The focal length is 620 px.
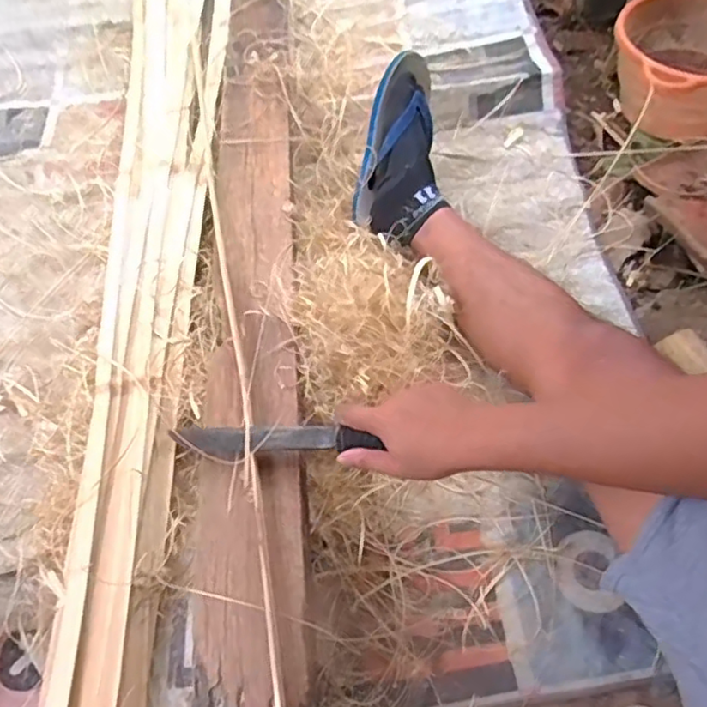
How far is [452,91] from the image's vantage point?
43.16 inches

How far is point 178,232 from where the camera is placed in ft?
3.13

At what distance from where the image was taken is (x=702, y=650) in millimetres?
464

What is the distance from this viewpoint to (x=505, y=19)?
1.20 metres

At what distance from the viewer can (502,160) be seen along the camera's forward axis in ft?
3.50

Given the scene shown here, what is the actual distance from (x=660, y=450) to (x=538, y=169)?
70.8cm

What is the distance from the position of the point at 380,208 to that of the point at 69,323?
1.586 feet

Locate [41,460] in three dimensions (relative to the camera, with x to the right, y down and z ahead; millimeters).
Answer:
(-400, 140, 813)

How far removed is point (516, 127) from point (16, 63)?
941 mm

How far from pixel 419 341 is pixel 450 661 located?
400 millimetres

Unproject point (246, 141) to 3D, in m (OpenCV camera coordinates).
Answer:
(-0.157, -0.312, 0.981)

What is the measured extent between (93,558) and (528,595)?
46.7 centimetres

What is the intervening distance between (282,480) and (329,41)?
935mm

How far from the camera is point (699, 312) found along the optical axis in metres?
0.84

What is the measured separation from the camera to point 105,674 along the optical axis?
60.6 cm

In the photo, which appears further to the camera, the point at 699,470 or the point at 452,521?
the point at 452,521

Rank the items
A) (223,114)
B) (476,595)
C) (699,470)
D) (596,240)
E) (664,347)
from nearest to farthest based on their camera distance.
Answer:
(699,470), (476,595), (664,347), (596,240), (223,114)

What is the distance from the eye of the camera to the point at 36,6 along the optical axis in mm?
1337

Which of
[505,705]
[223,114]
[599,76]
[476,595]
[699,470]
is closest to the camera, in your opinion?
[699,470]

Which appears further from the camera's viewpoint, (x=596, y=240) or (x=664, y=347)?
(x=596, y=240)

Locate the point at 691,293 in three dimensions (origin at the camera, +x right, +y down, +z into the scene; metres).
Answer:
(0.466, -0.080, 0.852)

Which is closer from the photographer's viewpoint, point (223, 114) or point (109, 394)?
point (109, 394)

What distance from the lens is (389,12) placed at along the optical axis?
1.27 metres
